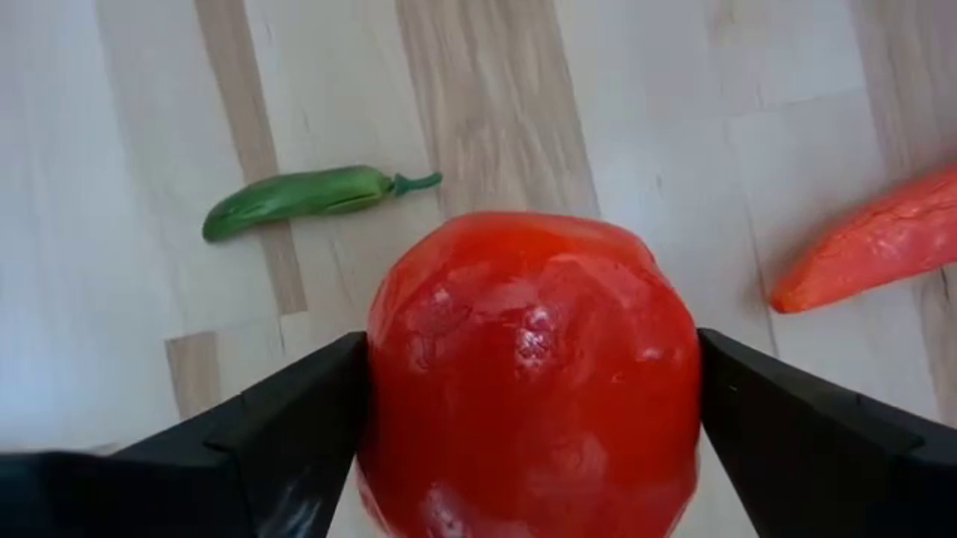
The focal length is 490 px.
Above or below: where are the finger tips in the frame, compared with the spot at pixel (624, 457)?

Above

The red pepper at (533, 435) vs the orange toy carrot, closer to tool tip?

The red pepper

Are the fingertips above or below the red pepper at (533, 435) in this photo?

Above

